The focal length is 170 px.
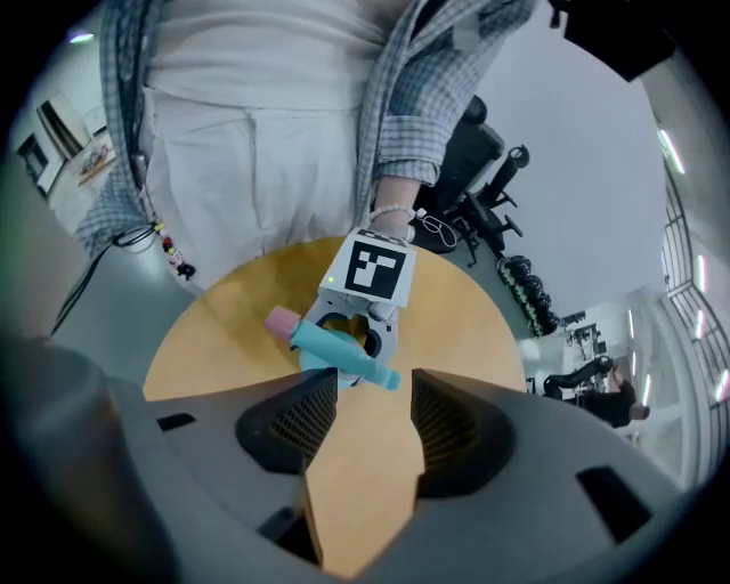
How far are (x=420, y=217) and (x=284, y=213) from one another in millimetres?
1103

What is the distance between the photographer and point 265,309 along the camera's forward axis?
26.6 cm

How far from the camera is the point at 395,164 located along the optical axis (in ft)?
0.654

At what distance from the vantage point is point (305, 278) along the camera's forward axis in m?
0.309

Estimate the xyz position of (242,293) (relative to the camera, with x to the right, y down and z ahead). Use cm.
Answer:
(-22.0, 0.9, 25.9)

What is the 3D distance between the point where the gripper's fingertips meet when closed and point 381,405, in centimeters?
24.6

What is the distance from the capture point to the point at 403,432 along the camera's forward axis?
27.9cm

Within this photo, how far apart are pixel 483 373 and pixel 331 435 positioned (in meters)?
0.418

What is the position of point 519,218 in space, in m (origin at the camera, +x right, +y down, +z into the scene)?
(1.932, -0.906, 1.709)

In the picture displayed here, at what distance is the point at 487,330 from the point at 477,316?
61 mm

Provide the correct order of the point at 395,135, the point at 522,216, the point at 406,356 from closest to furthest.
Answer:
the point at 395,135 < the point at 406,356 < the point at 522,216

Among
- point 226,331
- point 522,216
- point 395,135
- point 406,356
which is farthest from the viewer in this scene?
point 522,216

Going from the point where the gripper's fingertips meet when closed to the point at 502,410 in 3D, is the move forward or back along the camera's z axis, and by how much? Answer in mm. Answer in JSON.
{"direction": "back", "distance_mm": 62}

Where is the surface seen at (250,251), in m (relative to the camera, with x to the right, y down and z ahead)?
(-0.198, -0.062, 0.250)

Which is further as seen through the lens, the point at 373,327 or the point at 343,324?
the point at 343,324

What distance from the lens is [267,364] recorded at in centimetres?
24.1

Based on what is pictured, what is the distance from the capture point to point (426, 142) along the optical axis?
6.67 inches

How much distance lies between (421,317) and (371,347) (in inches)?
7.63

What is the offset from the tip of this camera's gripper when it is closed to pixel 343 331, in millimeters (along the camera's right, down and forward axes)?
(-40, 25, 200)

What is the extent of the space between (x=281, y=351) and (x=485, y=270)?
8.177 ft

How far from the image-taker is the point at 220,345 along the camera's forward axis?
0.220 m

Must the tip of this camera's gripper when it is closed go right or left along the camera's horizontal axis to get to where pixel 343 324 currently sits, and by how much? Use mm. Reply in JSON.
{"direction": "left", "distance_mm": 40}

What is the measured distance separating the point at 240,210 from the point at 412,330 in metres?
0.370

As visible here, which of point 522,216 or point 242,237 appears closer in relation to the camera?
point 242,237

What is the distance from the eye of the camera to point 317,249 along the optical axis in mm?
337

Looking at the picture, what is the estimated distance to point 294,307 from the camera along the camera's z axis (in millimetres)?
286

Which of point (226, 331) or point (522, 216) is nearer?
point (226, 331)
